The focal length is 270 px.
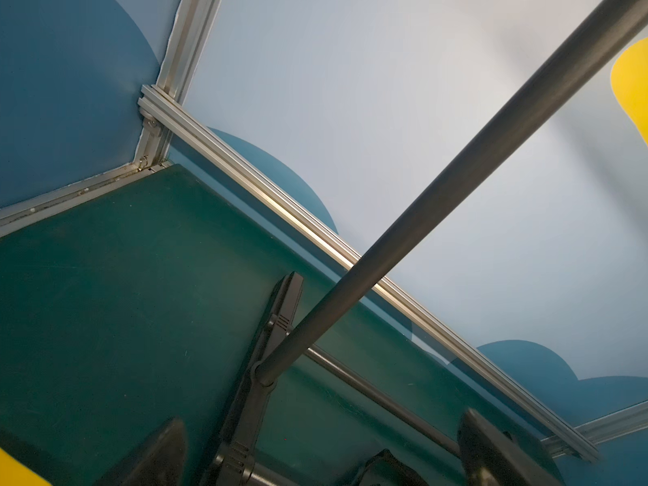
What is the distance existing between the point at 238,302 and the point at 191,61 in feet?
1.141

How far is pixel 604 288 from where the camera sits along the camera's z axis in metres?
0.523

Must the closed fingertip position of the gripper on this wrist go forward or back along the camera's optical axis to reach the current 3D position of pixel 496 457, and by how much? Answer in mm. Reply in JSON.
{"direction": "back", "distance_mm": 24}

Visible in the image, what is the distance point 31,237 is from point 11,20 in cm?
16.7

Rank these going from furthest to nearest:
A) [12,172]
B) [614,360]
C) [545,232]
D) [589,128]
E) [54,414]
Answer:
[614,360] > [545,232] > [589,128] > [12,172] > [54,414]

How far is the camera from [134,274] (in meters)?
0.294

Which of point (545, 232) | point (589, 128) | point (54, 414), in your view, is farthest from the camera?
point (545, 232)

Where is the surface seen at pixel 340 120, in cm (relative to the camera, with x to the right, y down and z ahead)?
(2.6, -18.1, 44.6)

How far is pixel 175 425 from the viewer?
83 millimetres

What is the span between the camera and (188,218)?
0.399 meters

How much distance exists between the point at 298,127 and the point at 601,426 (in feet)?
3.212

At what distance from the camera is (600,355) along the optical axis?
593 millimetres

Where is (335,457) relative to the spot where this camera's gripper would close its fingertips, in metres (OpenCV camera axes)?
(0.014, 0.175, 0.208)

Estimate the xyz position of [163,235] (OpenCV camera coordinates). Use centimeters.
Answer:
(-20.9, -0.9, 35.2)

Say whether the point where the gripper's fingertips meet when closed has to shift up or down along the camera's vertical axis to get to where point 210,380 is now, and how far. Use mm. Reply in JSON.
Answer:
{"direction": "down", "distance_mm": 76}

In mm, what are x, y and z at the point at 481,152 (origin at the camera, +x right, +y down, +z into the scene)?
(88, -46, 156)

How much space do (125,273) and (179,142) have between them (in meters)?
0.253

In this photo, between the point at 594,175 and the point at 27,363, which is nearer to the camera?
the point at 27,363

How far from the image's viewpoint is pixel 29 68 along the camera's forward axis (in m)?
0.256

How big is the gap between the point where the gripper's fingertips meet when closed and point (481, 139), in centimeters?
15.5

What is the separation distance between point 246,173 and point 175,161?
0.138 m

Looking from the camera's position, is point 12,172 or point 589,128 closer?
point 12,172

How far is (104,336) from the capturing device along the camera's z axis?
23.8 centimetres

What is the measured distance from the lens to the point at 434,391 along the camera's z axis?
511 millimetres

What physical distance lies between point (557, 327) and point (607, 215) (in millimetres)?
240

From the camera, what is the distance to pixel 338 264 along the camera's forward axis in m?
0.522
